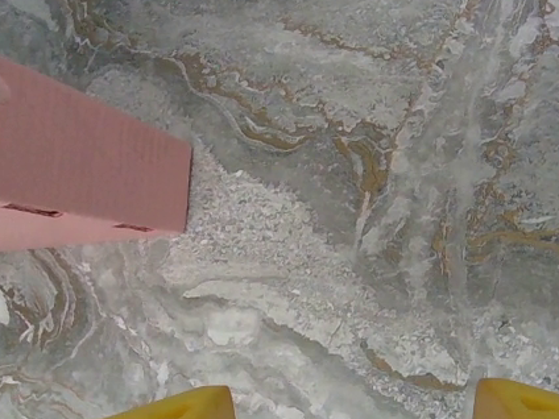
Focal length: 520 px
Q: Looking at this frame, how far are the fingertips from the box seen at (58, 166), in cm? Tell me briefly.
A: The distance separating the box seen at (58, 166) from the fingertips is 12.5 centimetres.
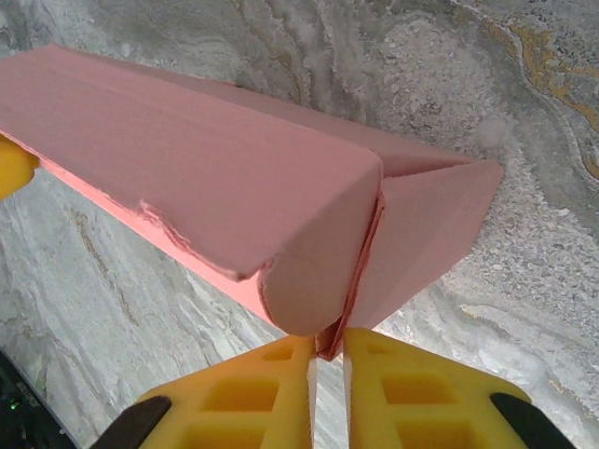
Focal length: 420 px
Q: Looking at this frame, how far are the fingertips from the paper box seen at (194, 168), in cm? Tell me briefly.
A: The distance separating the paper box seen at (194, 168) from the fingertips is 4.9 centimetres.
